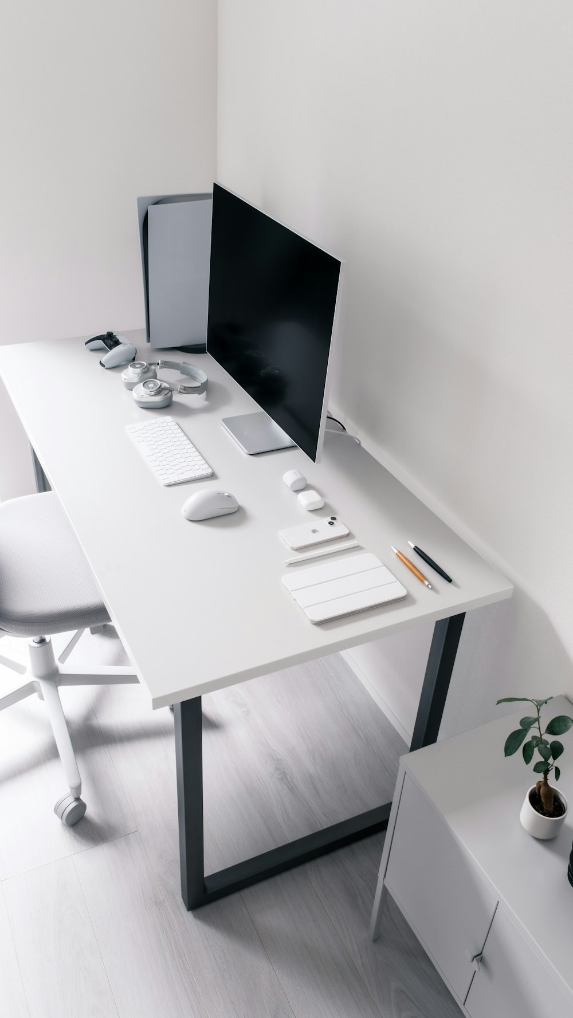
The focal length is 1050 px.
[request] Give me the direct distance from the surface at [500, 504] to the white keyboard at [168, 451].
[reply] 0.73 m
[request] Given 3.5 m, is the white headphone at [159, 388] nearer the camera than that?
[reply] yes
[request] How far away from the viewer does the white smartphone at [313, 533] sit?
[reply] 2.13 m
